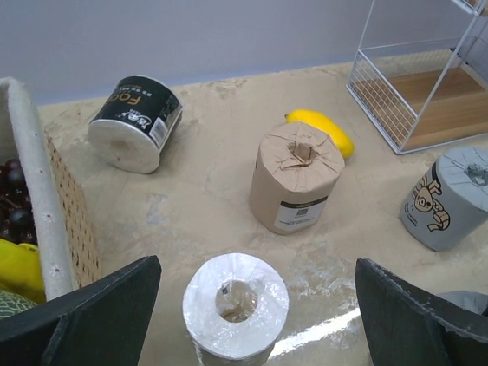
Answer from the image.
Which half of the picture would contain the yellow fruit seen at (x=340, y=134), left or right, after a flip that keeps the left and right edges where they are?
Right.
If crop_x is updated from the grey roll seen at (x=457, y=195)'s center x to the green fruit seen at (x=8, y=303)'s center x, does the crop move toward the right or left?
Left.
If you trim the photo inward from its left edge, which gets cut off first, the green fruit seen at (x=8, y=303) or the yellow fruit seen at (x=340, y=134)?
The green fruit.
From the camera's view, which side of the tan roll seen at (x=299, y=160) should you push, left or right, to slide it away from the grey roll seen at (x=457, y=195)?
Right.
To make the green fruit seen at (x=8, y=303) as far from the camera as the yellow fruit seen at (x=340, y=134), which way would the green fruit seen at (x=8, y=303) need to move, toward the camera or away from the camera?
Away from the camera.
